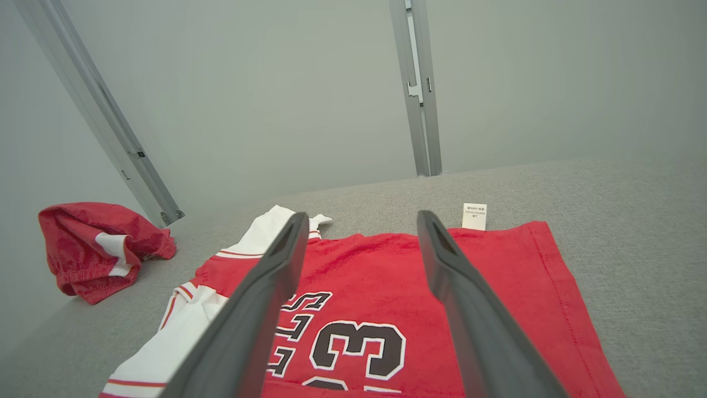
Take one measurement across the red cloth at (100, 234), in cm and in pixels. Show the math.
Actual size ≈ 14.5 cm
Endpoints: (84, 202), (127, 285)
Size in the image = √((127 - 84)² + (285 - 202)²) = 93 px
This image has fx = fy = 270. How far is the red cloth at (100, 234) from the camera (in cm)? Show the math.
Distance = focal length × actual size / size in the image = 270 × 14.5 / 93 = 42.1 cm
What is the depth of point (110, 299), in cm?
40.4
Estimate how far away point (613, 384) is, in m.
0.164
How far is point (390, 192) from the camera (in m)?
0.468
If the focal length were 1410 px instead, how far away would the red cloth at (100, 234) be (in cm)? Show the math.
Distance = focal length × actual size / size in the image = 1410 × 14.5 / 93 = 219.8 cm
